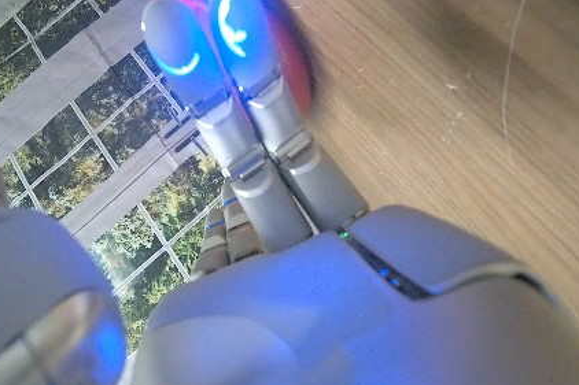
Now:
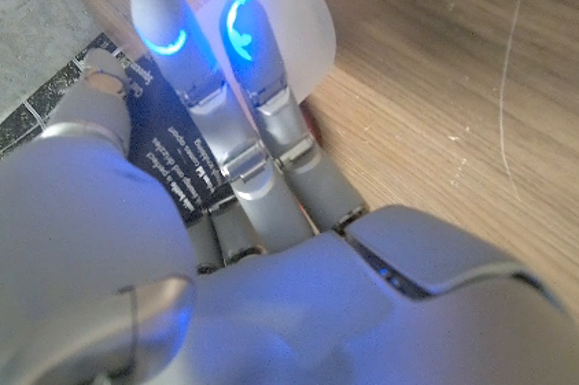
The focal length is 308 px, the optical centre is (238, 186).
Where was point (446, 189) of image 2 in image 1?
[436, 146]
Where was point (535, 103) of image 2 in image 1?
[552, 46]
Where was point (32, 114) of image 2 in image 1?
[22, 31]
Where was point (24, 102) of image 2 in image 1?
[13, 15]
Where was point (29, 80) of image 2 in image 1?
out of view
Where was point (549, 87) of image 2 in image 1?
[573, 24]
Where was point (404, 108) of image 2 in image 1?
[401, 47]
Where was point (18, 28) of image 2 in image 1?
out of view
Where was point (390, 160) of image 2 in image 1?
[382, 109]
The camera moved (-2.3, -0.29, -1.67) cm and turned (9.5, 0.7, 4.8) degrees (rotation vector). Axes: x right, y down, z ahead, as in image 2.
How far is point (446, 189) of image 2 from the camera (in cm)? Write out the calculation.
Same point in image 1: (436, 146)
Lens distortion: small
Corrected for the turn = (436, 146) rotated by (-9.5, -0.7, -4.8) degrees = (427, 181)
Shift in x = 427 - 446 = -19 px
Pixels from centre = 427 - 238 = 189 px
Depth = (focal length × move right - pixels from centre × move ahead) / shift = (308 × (-2.3) - 189 × (-1.67)) / (-19) = (-708.4 - (-315.63)) / (-19) = -392.77 / (-19) = 20.7 cm
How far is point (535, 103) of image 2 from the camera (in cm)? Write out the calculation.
Same point in image 1: (552, 46)
Lens distortion: small, but non-square pixels can throw off triangulation
Depth by eye ≈ 13.6 cm
